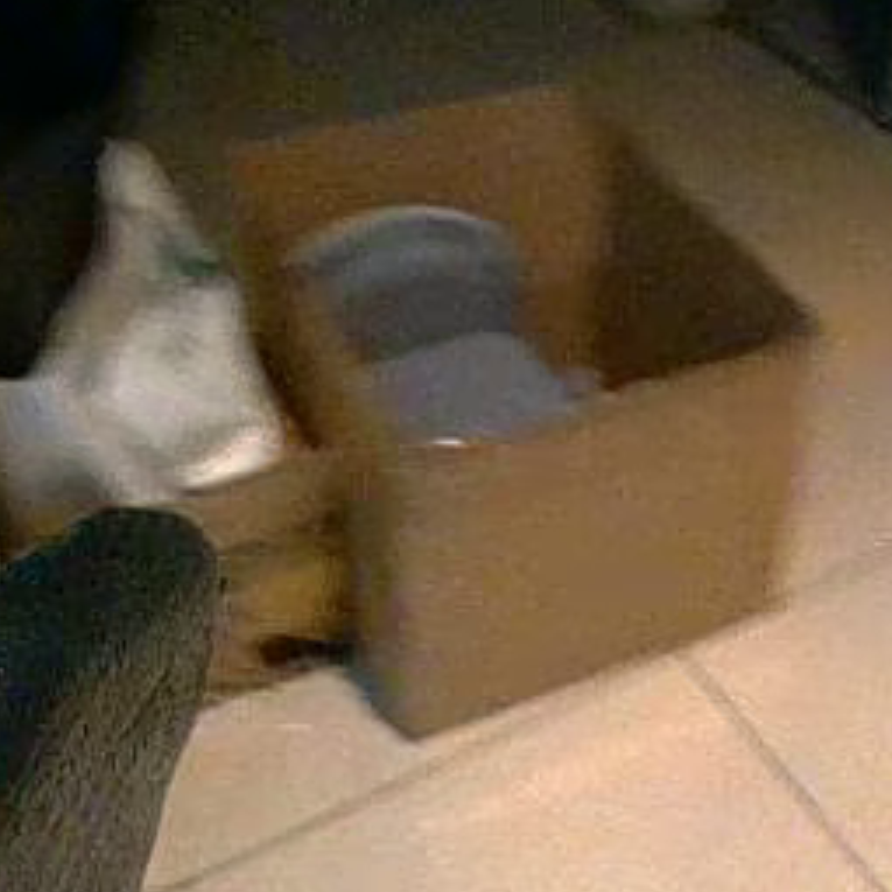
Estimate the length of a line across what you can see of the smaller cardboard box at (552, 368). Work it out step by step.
True size ≈ 31.3 cm
Endpoints: (323, 443), (785, 293)
Size in pixels = √((785 - 323)² + (443 - 293)²) = 486 px
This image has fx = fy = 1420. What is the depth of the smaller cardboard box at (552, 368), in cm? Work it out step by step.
Depth = focal length × true size / size in pixels = 1420 × 31.3 / 486 = 91.5 cm
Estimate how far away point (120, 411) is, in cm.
88.2
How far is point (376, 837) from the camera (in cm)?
92.1
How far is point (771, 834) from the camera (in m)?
0.925
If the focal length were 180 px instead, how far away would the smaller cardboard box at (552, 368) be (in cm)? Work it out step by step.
Depth = focal length × true size / size in pixels = 180 × 31.3 / 486 = 11.6 cm
